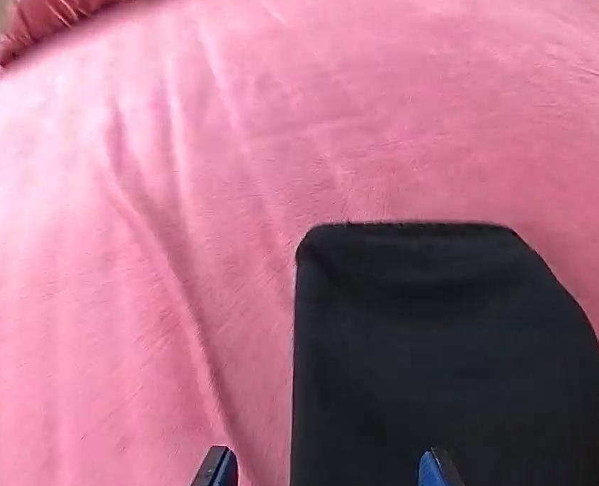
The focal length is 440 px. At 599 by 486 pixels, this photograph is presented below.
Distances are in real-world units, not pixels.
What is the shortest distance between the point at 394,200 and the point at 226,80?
0.235 m

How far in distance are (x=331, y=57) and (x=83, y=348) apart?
1.123ft

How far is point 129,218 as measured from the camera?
0.953 ft

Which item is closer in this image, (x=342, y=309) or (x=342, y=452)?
(x=342, y=452)

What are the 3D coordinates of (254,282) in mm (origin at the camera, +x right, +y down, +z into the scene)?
(-24, 21, 237)

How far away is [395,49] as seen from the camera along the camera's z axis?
1.355ft

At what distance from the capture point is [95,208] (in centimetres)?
30.7

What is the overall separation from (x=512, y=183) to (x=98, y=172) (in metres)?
0.317

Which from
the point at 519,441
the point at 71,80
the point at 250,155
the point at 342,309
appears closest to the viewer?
the point at 519,441

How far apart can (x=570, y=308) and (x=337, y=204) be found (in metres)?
0.147

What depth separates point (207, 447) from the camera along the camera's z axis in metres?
0.175

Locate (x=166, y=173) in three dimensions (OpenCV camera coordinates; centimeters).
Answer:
(-9.9, -5.5, 31.7)

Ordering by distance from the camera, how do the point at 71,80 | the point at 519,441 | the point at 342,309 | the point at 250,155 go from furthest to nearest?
the point at 71,80
the point at 250,155
the point at 342,309
the point at 519,441

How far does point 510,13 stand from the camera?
49.4 centimetres

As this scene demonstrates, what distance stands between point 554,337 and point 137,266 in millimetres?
238

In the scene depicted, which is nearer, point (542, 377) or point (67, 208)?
point (542, 377)

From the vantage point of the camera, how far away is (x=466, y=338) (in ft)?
0.605

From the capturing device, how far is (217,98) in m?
0.381

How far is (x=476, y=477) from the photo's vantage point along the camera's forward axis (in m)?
0.142

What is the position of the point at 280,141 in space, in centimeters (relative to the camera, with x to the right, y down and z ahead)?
(-1.4, -7.7, 32.0)

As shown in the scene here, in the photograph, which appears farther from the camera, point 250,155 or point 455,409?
point 250,155

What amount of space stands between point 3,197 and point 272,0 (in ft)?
1.465

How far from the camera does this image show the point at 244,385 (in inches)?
7.71
